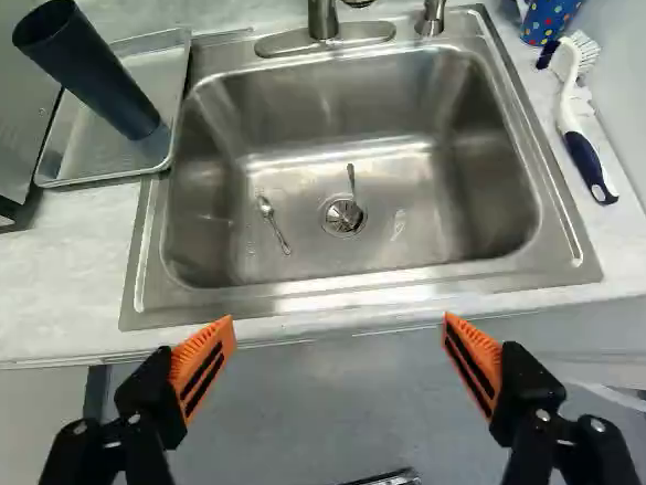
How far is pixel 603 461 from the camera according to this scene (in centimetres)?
7.6

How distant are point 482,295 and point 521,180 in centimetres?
19.1

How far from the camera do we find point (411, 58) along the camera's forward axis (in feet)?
1.60

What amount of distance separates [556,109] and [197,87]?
600 millimetres

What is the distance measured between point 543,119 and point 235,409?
127.1 centimetres

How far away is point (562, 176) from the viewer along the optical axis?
0.36 metres

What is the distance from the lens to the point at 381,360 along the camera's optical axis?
1.04 m

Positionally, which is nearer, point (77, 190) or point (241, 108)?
point (77, 190)

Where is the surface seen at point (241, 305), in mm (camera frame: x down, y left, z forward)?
(85, 109, 353)

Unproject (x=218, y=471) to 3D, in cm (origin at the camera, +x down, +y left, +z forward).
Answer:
(87.2, 40.1, 95.7)

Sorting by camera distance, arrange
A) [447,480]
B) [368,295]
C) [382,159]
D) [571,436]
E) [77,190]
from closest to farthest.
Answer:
[571,436] → [368,295] → [77,190] → [382,159] → [447,480]

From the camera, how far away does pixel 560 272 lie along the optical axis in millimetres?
318

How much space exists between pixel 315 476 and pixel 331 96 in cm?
122.2

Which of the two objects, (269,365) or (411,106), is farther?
(269,365)

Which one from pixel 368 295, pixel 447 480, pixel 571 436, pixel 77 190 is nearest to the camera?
pixel 571 436

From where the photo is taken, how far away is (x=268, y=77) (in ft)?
1.67

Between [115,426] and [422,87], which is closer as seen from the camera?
[115,426]

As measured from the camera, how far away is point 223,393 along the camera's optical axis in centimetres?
105.5

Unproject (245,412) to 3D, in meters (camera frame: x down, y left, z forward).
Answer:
(0.680, 0.310, 1.022)

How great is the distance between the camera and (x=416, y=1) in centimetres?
51.5

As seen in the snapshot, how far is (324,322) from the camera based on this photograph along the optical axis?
0.34 meters

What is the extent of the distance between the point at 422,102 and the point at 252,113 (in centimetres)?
35.1

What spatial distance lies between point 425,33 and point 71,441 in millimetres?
658
